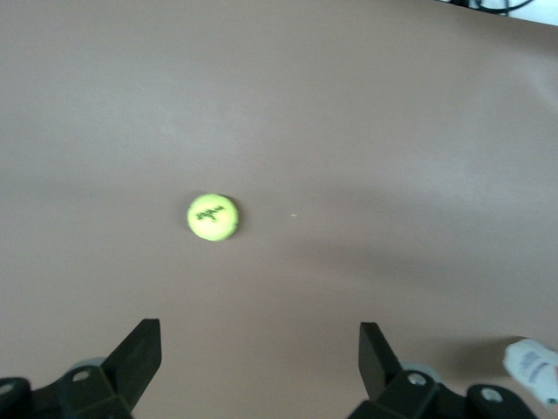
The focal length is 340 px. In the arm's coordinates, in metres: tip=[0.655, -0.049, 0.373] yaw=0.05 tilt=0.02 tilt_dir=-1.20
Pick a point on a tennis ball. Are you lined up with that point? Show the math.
Tennis ball: pixel (212, 217)
Where the gripper would land: (273, 225)
Gap right in the image ≈ -0.085 m
Gap up in the image ≈ 0.022 m
Image right, in the arm's axes = (cos(yaw), sin(yaw)) = (cos(0.05), sin(0.05)) = (0.999, 0.050)
Image up, in the arm's axes = (-sin(yaw), cos(yaw)) = (-0.050, 0.999)
Move = gap right · image right + gap up · image up = -0.085 · (0.999, 0.050) + 0.022 · (-0.050, 0.999) = (-0.086, 0.018) m
Goal = tip + move = (0.655, -0.049) + (-0.086, 0.018) = (0.569, -0.031) m
Distance to move = √((-0.086)² + 0.018²) = 0.088 m
Lined up (within 0.02 m)? 0.088 ≥ 0.02, so no
